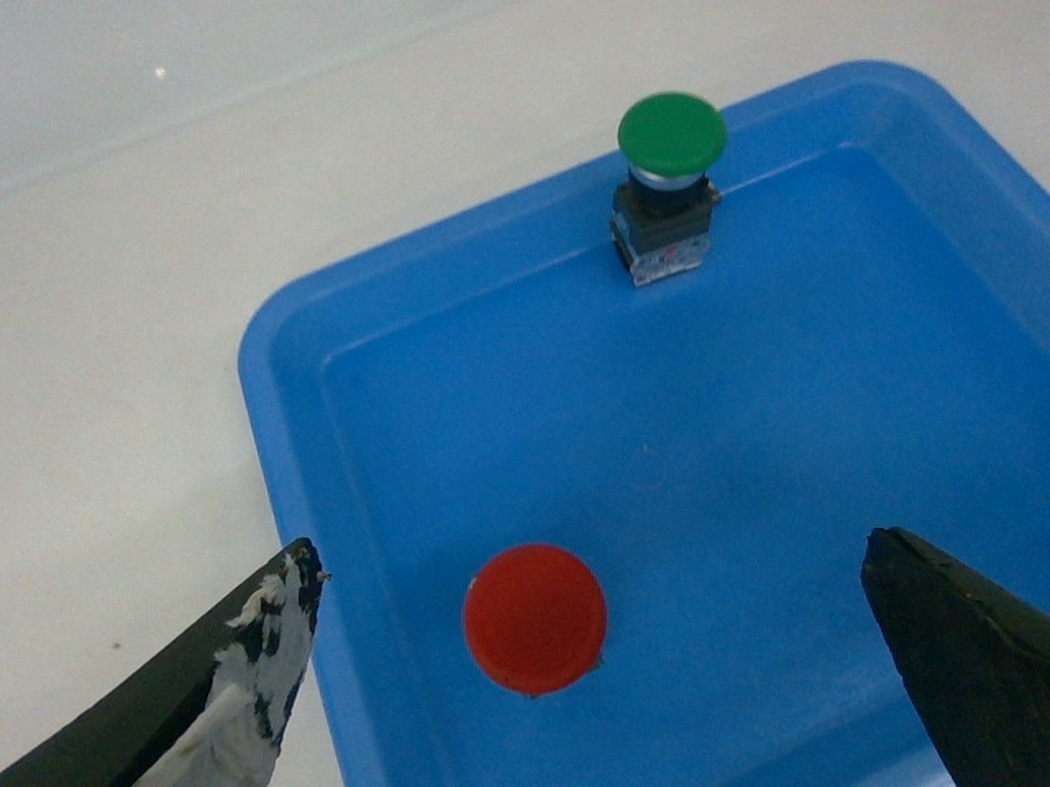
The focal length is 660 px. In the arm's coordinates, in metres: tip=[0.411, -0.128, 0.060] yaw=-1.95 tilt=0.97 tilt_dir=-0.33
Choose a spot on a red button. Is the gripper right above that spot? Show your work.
Red button: pixel (535, 618)
Spot straight below the gripper: (606, 623)
Error right in the image ≈ -0.018 m
Error up in the image ≈ 0.002 m
Image right, in the arm's axes = (cos(yaw), sin(yaw)) = (cos(-1.95), sin(-1.95)) = (-0.370, -0.929)
Image up, in the arm's axes = (-sin(yaw), cos(yaw)) = (0.929, -0.370)
Move = error right × image right + error up × image up = -0.018 × (-0.370, -0.929) + 0.002 × (0.929, -0.370) = (0.009, 0.016) m
Target = tip + move = (0.411, -0.128) + (0.009, 0.016) = (0.420, -0.112) m
Distance to move = √(0.009² + 0.016²) = 0.018 m
Lined up (within 0.02 m)? 0.018 < 0.02, so yes
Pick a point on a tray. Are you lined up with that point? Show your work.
Tray: pixel (296, 394)
Spot straight below the gripper: (606, 623)
Error right in the image ≈ -0.120 m
Error up in the image ≈ 0.101 m
Image right, in the arm's axes = (cos(yaw), sin(yaw)) = (cos(-1.95), sin(-1.95)) = (-0.370, -0.929)
Image up, in the arm's axes = (-sin(yaw), cos(yaw)) = (0.929, -0.370)
Move = error right × image right + error up × image up = -0.120 × (-0.370, -0.929) + 0.101 × (0.929, -0.370) = (0.138, 0.074) m
Target = tip + move = (0.411, -0.128) + (0.138, 0.074) = (0.549, -0.054) m
Distance to move = √(0.138² + 0.074²) = 0.157 m
Lined up (within 0.02 m)? 0.157 ≥ 0.02, so no
